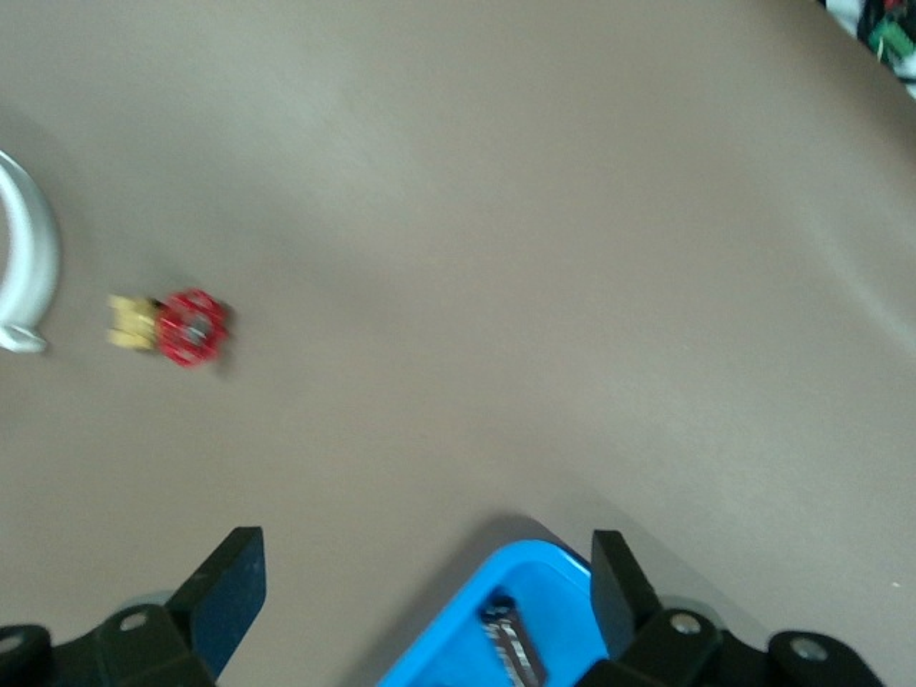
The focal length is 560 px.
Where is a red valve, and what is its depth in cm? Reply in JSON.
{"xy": [192, 318], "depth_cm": 36.0}
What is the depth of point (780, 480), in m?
0.397
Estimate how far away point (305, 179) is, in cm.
38.6
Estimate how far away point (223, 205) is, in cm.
38.9
